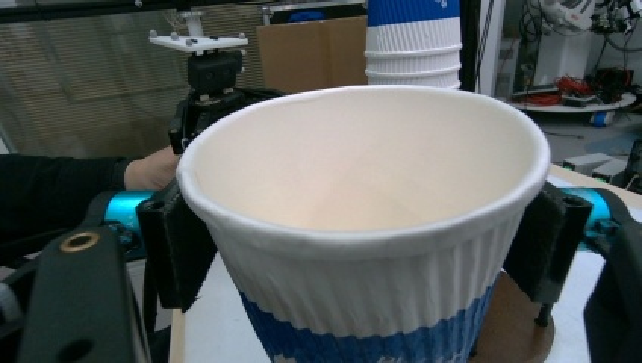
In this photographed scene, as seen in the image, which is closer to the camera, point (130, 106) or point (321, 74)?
point (321, 74)

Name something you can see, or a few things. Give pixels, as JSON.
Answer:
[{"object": "cup", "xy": [364, 227]}]

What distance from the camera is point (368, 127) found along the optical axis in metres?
0.096

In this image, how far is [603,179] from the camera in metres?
1.448

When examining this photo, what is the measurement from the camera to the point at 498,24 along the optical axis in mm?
2031

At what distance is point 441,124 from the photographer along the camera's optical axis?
0.289ft

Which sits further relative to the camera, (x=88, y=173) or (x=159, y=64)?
(x=159, y=64)

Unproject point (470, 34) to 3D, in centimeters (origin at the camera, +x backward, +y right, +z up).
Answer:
(-129.8, 59.1, 58.3)

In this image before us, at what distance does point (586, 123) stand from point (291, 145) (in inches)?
123.03

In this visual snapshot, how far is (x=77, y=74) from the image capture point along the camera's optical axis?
2.086m

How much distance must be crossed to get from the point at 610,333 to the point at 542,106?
2.976m

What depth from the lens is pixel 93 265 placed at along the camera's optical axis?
5.7cm

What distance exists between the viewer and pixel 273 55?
1820 millimetres

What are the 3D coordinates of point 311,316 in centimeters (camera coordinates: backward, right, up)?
(-5.8, -0.2, -2.4)

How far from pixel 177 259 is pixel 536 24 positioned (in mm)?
3309

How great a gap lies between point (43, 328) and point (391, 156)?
3.30 inches

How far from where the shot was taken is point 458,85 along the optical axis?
27.0 cm

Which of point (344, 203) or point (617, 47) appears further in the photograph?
point (617, 47)
